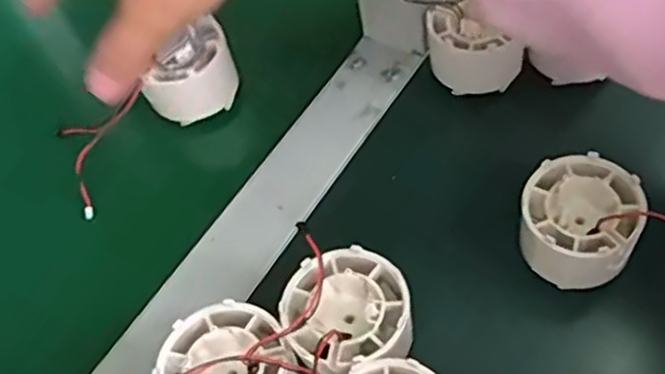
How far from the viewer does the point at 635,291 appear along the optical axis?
36.5 cm

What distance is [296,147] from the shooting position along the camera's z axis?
14.82 inches

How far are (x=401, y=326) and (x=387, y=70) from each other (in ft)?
0.584

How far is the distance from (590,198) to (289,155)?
15.9 cm

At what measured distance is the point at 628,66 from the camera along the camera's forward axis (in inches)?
9.64

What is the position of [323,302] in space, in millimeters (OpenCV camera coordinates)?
(-3, 49, 294)

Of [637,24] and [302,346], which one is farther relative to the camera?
[302,346]

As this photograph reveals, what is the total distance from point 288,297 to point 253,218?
7.9 cm

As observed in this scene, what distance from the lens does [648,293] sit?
360mm

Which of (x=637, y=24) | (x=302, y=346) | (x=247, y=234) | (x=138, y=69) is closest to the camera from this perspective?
(x=637, y=24)

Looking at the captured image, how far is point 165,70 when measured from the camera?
38.4 centimetres

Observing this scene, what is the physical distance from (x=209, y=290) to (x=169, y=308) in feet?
0.064

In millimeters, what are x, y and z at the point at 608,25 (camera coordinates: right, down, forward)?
(96, -56, 235)

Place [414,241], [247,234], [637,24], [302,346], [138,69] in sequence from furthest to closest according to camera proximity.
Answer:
[414,241]
[247,234]
[138,69]
[302,346]
[637,24]

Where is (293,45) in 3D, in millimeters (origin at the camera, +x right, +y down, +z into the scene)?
(-21, -82, 417)

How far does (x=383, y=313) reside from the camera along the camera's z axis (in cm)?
27.7

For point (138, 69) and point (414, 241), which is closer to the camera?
point (138, 69)

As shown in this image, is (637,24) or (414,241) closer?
(637,24)

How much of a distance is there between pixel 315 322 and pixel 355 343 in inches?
0.77

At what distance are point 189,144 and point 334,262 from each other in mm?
163

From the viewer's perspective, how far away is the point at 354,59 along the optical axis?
40.8 centimetres

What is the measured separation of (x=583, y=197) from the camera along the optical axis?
29.7cm

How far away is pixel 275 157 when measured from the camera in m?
0.377
